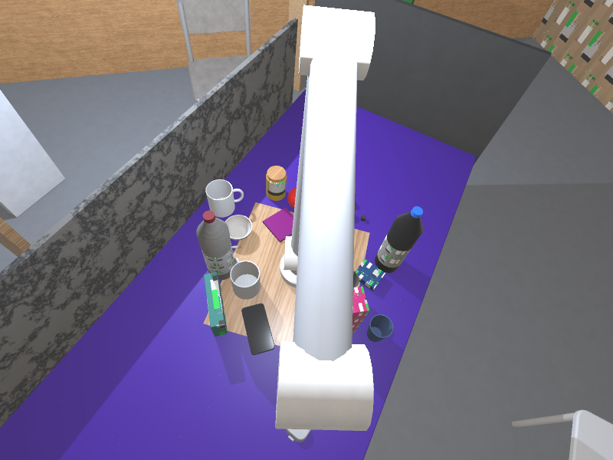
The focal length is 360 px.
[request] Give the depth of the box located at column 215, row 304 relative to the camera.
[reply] ~1.03m
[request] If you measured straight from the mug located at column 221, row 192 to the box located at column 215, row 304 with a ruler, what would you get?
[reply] ~0.46m
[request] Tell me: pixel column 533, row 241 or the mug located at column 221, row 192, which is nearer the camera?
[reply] the mug located at column 221, row 192
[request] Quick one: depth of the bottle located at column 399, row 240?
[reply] ~1.07m
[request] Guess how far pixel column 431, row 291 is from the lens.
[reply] ~2.12m
